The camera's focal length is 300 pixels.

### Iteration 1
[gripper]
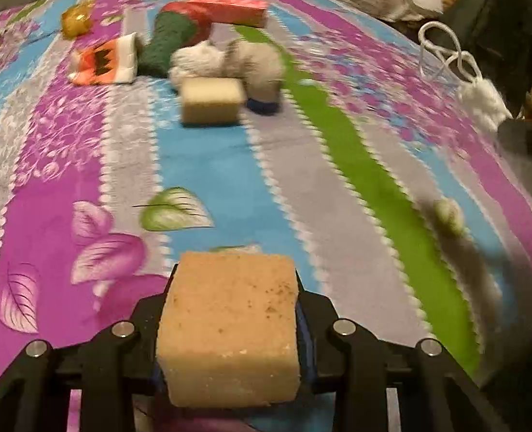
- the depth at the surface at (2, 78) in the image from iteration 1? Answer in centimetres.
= 23.6
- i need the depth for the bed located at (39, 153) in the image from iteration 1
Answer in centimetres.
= 17.8

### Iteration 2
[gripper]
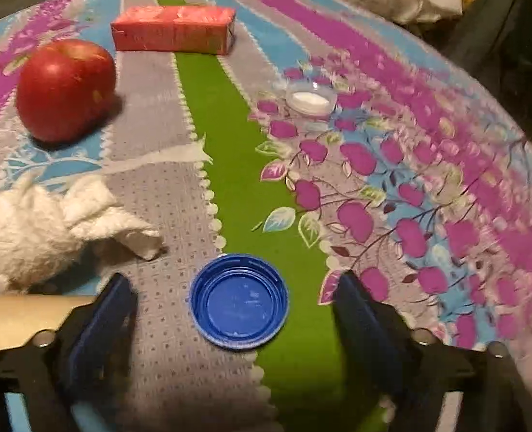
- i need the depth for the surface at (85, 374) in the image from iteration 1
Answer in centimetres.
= 5.4
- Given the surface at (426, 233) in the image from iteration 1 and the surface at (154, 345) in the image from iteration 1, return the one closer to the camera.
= surface at (154, 345) in the image from iteration 1
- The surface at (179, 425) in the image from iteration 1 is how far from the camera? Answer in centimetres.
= 10.3
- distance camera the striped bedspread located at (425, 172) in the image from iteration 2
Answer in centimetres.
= 19.1
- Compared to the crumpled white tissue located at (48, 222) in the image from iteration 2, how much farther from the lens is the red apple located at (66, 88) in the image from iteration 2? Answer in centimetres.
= 5.1
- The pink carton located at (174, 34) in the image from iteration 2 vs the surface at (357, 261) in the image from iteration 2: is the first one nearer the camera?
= No.
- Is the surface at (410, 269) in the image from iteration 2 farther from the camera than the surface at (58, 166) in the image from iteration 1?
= No.
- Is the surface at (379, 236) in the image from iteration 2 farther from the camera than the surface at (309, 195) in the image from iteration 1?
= No.
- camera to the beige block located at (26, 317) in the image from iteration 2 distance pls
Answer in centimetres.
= 7.4
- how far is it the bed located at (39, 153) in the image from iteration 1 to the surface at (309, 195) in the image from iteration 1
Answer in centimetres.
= 21.1
